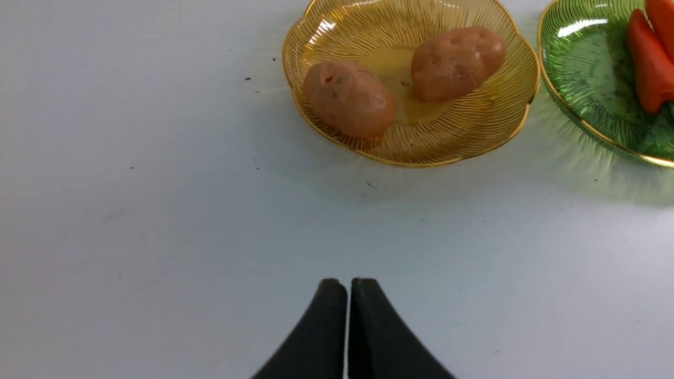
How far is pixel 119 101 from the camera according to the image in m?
0.49

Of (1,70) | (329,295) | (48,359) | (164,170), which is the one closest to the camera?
(329,295)

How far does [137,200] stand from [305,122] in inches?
6.87

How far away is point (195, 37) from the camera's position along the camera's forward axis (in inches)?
20.73

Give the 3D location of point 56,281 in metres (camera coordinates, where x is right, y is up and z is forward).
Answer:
(-0.238, -0.072, 0.403)

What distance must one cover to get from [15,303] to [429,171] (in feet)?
1.24

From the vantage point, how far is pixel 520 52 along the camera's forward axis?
18.81 inches

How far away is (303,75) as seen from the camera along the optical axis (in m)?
0.47

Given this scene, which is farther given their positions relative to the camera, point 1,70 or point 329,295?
point 1,70

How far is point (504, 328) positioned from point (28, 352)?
0.38m

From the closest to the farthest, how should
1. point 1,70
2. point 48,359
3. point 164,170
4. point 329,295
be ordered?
point 329,295 < point 48,359 < point 164,170 < point 1,70

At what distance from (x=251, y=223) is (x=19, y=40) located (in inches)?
13.61

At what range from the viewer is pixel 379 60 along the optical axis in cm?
51.2

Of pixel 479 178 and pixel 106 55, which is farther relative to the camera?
pixel 106 55

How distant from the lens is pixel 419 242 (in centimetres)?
42.3

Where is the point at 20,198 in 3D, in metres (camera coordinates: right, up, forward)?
(-0.291, -0.003, 0.436)

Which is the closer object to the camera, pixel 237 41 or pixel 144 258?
pixel 144 258

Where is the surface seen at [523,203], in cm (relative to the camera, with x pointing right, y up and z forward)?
(17.1, -0.7, 44.3)

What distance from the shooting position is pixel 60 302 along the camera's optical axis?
39.4 cm

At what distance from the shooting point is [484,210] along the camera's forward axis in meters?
0.44

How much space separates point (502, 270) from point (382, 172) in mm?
139

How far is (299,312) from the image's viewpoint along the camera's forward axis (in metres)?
0.39

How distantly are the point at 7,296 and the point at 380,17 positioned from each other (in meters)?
0.44
